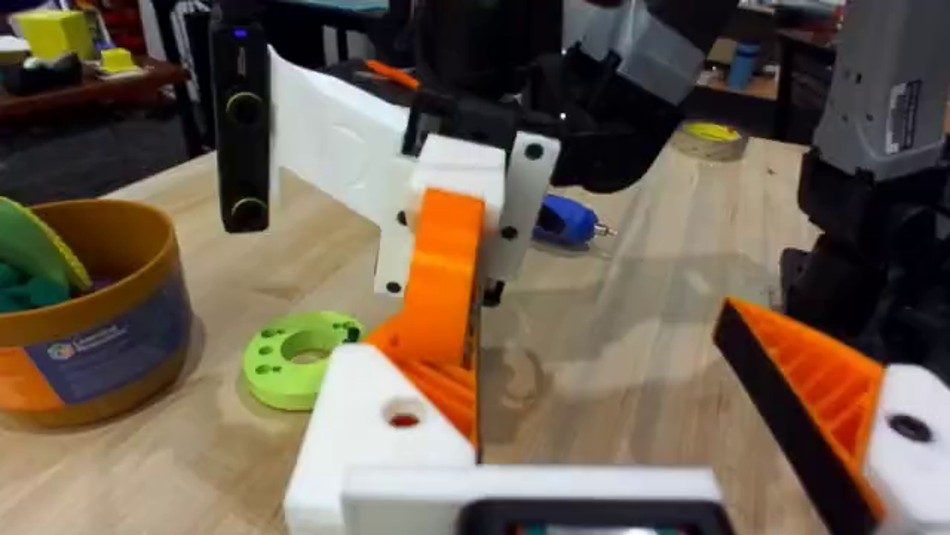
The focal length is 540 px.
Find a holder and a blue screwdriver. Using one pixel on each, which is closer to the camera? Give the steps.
Holder: at (272, 367), depth ≈ 36.3 cm
Blue screwdriver: at (564, 220), depth ≈ 53.1 cm
Depths: 36.3 < 53.1
Closer: holder
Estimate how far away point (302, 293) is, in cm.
46.8
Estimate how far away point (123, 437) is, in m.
0.334
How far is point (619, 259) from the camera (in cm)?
54.2
